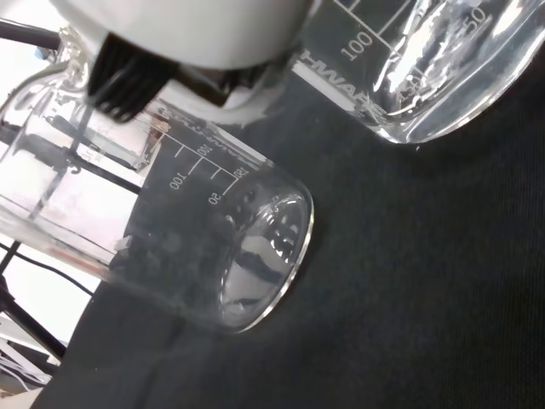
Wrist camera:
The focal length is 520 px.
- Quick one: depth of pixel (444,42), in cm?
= 12.7
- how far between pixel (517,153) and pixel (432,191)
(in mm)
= 24
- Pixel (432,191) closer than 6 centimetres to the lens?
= No
